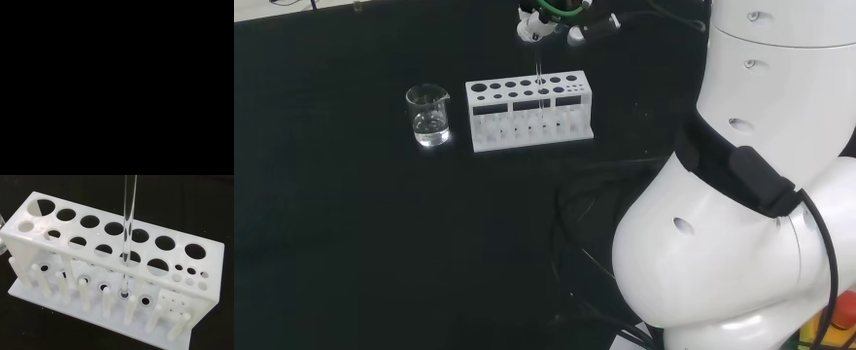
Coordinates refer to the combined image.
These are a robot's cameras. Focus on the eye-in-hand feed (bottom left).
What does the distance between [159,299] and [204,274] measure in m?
0.076

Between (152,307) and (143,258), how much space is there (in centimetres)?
8.7

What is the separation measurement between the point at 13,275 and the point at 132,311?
0.570 feet

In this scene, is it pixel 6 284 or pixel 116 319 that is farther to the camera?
pixel 6 284

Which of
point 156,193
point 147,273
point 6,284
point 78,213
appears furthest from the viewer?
point 156,193

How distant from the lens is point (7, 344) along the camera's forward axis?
255 mm

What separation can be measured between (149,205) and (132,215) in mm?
222

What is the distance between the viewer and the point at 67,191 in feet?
1.325

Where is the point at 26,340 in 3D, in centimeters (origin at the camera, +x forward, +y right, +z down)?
(25.8, -10.4, 8.9)

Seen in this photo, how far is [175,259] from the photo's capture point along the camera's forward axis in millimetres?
222

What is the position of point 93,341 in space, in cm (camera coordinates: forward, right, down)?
(26.0, -2.8, 9.2)

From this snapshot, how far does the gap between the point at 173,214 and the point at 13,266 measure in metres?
0.264

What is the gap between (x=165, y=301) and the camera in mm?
275

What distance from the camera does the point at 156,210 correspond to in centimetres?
38.6

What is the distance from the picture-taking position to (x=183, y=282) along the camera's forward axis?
8.21 inches

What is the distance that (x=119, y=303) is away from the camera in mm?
283

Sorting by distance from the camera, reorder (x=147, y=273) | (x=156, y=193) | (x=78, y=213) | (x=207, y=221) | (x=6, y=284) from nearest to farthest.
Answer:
(x=147, y=273) < (x=78, y=213) < (x=6, y=284) < (x=207, y=221) < (x=156, y=193)

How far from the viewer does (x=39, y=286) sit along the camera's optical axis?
28.9cm

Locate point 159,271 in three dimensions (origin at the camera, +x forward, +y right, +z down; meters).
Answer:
(0.307, 0.058, 0.012)

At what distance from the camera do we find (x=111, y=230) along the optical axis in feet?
1.160

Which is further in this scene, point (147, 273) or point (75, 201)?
point (75, 201)

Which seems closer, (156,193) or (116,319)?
(116,319)

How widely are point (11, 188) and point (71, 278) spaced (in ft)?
0.805
